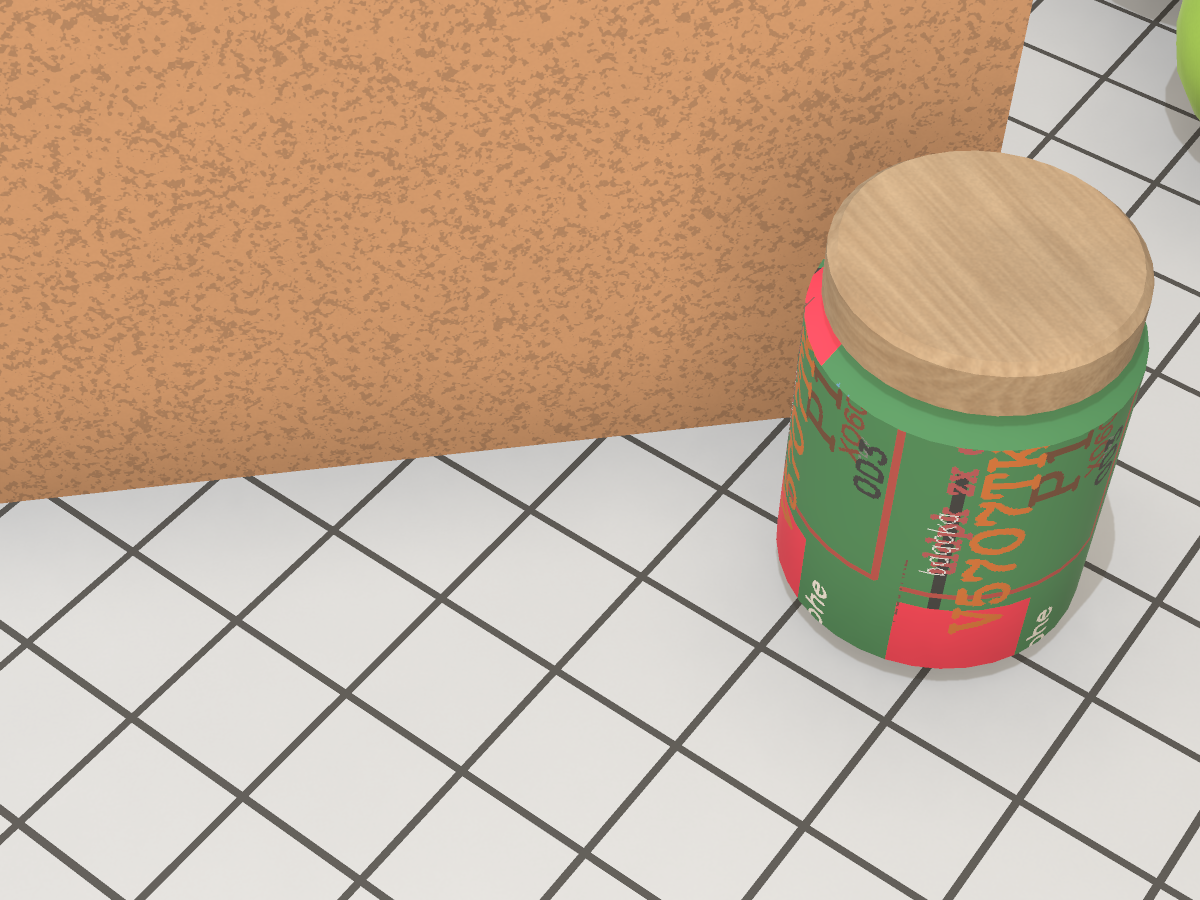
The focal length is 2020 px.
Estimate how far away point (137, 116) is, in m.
0.405
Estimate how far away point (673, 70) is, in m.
0.418
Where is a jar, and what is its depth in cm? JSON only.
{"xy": [960, 405], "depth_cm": 39.0}
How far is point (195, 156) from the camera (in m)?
0.415
